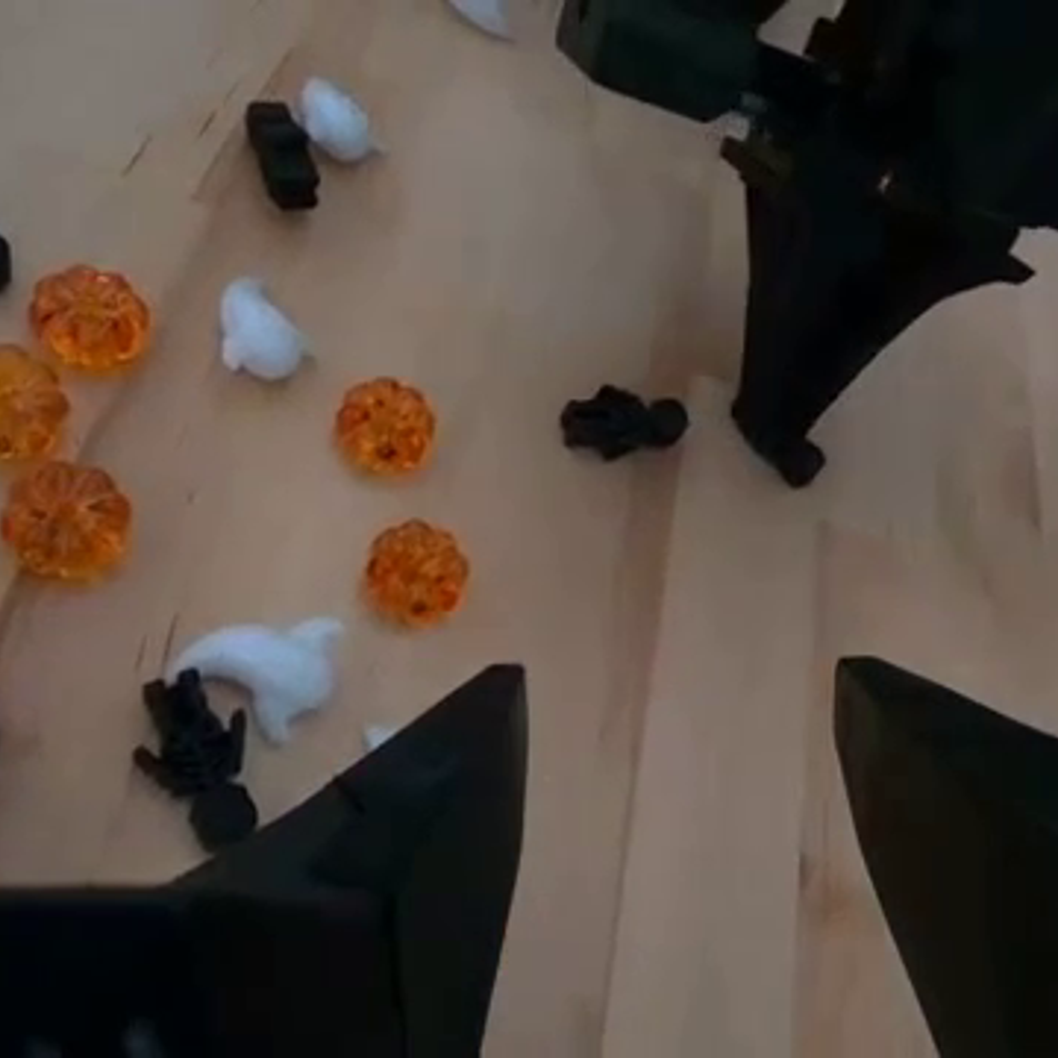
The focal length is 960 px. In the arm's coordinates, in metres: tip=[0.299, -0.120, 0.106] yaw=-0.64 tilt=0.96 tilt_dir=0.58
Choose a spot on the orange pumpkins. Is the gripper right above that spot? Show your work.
Orange pumpkins: pixel (7, 398)
Spot straight below the gripper: (422, 877)
Error right in the image: about -0.098 m
Error up in the image: about 0.082 m
Image right, in the arm's axes = (cos(yaw), sin(yaw)) = (cos(-0.64), sin(-0.64)) = (0.802, -0.597)
Image up, in the arm's axes = (-sin(yaw), cos(yaw)) = (0.597, 0.802)
Move = error right * image right + error up * image up = -0.098 * (0.802, -0.597) + 0.082 * (0.597, 0.802) = (-0.030, 0.124) m
New position = tip + move = (0.299, -0.120) + (-0.030, 0.124) = (0.269, 0.004) m
Distance to move = sqrt((-0.030)^2 + 0.124^2) = 0.128 m
Lined up (within 0.02 m)? 0.128 >= 0.02, so no
